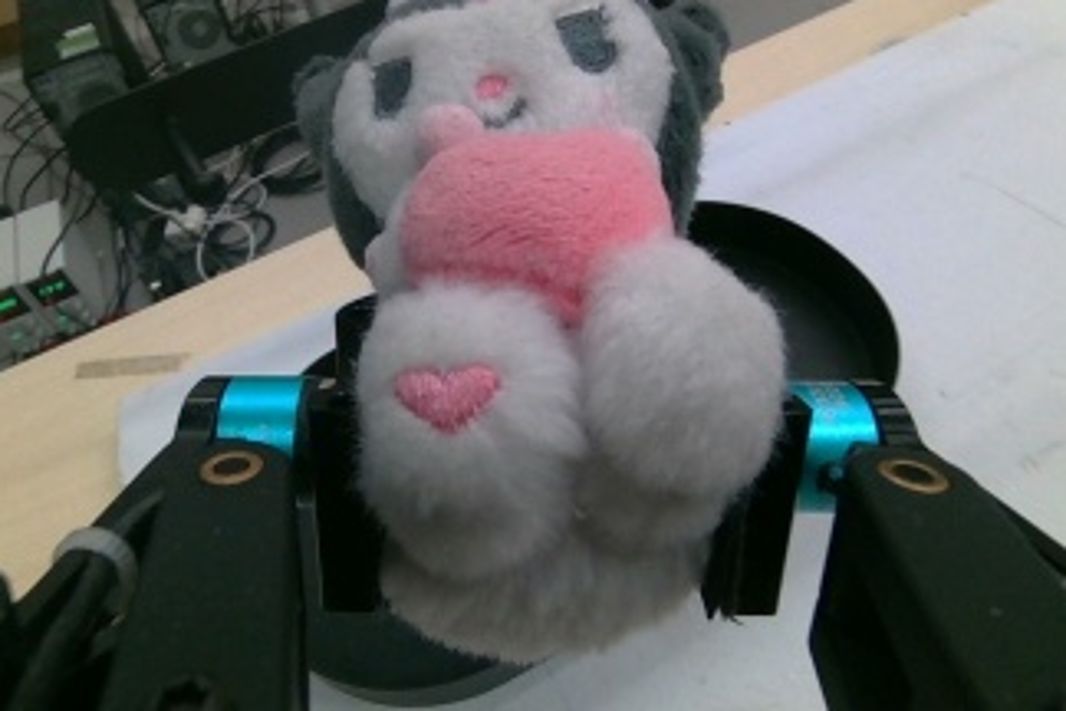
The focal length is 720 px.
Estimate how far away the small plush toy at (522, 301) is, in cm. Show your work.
Actual size ≈ 3.4 cm
Endpoints: (373, 326), (720, 269)
Size in pixels = sqrt((720 - 373)^2 + (326 - 269)^2) = 352 px
Depth = focal length * actual size / size in pixels = 720 * 3.4 / 352 = 7.0 cm
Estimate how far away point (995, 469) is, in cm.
28.7
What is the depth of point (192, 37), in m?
1.464
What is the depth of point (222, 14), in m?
1.459
